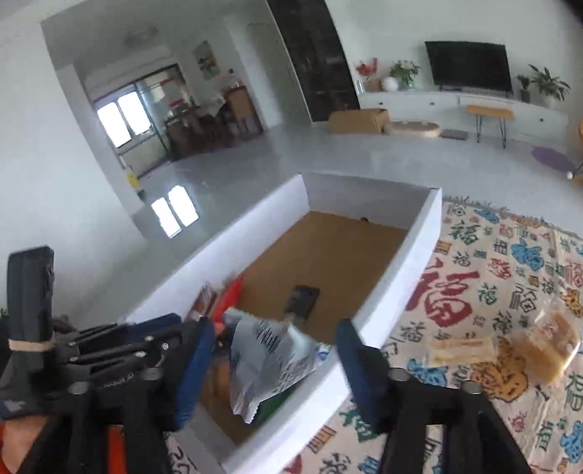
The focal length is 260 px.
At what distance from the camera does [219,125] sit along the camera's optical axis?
153.50 inches

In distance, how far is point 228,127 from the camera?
12.960 feet

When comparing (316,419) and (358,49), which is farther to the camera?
(358,49)

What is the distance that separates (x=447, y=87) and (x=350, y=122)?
117.3 centimetres

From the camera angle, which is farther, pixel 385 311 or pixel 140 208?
pixel 140 208

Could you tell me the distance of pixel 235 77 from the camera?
148.12 inches

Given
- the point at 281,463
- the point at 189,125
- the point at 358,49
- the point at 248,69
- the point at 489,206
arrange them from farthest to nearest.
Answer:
the point at 189,125 → the point at 248,69 → the point at 358,49 → the point at 489,206 → the point at 281,463

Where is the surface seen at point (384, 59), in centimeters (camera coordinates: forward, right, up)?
(225.2, 105.1, 195.7)

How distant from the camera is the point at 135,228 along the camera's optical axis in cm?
183.0

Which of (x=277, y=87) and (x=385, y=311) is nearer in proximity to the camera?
(x=385, y=311)

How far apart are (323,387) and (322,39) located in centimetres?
330.4

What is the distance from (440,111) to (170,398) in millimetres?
2871

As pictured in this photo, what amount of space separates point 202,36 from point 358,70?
300.7 cm

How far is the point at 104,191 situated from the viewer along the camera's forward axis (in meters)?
1.549

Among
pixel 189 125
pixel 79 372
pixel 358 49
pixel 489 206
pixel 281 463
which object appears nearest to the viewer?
pixel 79 372

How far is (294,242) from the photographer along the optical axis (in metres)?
0.529

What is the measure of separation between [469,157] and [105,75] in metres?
5.483

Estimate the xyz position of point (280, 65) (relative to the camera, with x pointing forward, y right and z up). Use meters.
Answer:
(3.608, -0.128, 2.806)

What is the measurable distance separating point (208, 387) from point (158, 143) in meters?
5.346

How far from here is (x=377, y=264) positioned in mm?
417

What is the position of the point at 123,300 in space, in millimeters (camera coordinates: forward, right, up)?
(1512, -1173, -425)

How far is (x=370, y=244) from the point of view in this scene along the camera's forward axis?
1.506 feet

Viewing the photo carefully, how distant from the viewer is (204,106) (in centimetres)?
427.0
